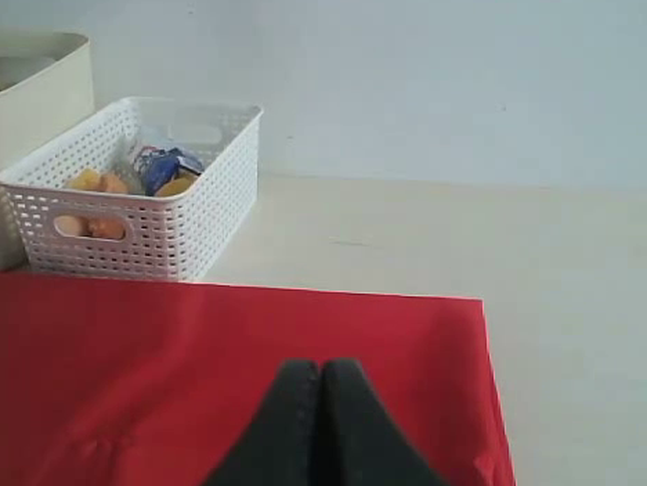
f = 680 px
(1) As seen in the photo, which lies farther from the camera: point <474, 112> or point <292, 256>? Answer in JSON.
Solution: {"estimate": "point <474, 112>"}
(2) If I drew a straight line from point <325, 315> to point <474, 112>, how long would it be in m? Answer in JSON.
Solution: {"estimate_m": 0.293}
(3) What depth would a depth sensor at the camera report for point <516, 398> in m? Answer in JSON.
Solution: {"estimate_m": 0.422}
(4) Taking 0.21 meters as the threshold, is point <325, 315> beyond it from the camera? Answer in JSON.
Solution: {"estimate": true}
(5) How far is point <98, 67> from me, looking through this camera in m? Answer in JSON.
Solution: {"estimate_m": 0.686}
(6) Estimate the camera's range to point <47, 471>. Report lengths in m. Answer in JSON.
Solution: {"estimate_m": 0.357}
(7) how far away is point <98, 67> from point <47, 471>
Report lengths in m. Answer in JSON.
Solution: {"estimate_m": 0.450}
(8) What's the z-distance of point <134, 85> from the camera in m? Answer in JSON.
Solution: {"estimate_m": 0.690}
